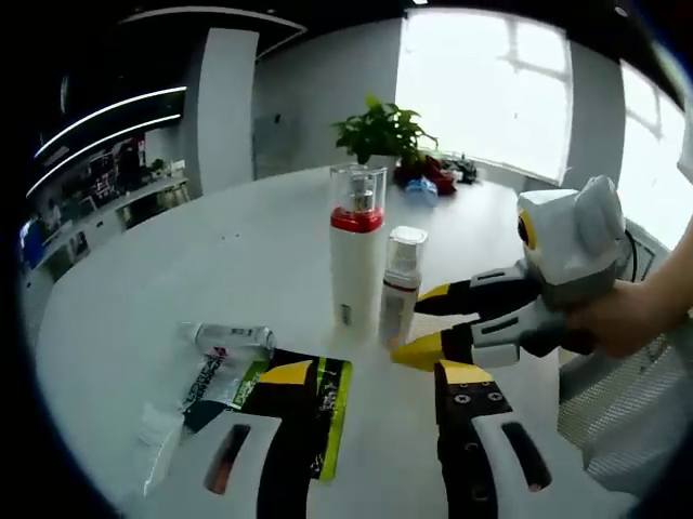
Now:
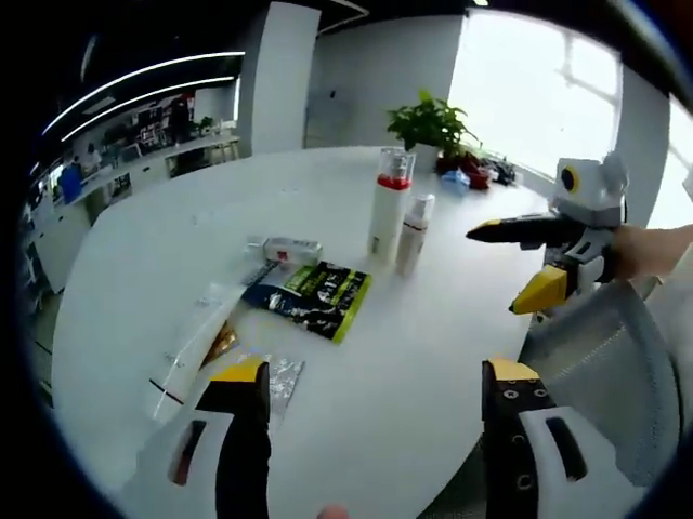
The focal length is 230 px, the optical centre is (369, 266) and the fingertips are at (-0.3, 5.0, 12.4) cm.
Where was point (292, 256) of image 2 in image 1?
[234, 351]
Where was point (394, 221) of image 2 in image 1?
[368, 277]
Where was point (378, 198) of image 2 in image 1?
[338, 248]
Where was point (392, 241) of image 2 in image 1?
[370, 307]
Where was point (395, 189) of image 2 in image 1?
[362, 232]
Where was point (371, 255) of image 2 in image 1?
[343, 327]
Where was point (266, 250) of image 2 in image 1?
[201, 345]
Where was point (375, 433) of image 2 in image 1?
out of view
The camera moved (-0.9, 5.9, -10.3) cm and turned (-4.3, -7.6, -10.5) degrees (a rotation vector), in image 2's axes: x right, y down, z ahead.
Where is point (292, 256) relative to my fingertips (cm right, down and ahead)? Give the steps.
Match in image 1: (234, 351)
Lens distortion: too large to triangulate
Depth ≈ 30.5 cm
Right of the camera ≈ -10.6 cm
Down from the camera ≈ -1.3 cm
Offset = (right, down, depth) - fingertips = (-10.6, -1.3, 30.5) - (-0.3, 5.0, 12.4) = (-10.3, -6.3, 18.1) cm
Is that point where the fingertips would close? no
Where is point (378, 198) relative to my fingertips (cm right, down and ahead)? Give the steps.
Match in image 1: (338, 248)
Lens distortion: too large to triangulate
Depth ≈ 29.1 cm
Right of the camera ≈ 1.2 cm
Down from the camera ≈ -8.9 cm
Offset = (right, down, depth) - fingertips = (1.2, -8.9, 29.1) - (-0.3, 5.0, 12.4) = (1.5, -13.9, 16.7) cm
Is that point where the fingertips would close? no
